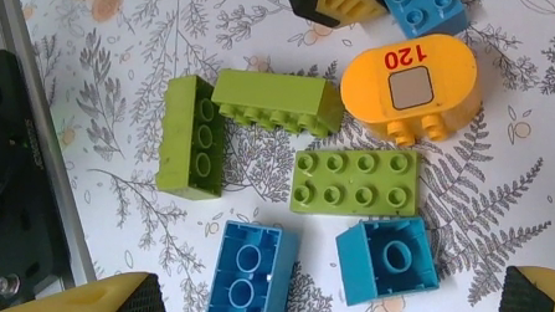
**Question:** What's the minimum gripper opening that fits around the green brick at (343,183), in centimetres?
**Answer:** 3.1

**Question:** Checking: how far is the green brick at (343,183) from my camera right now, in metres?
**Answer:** 0.239

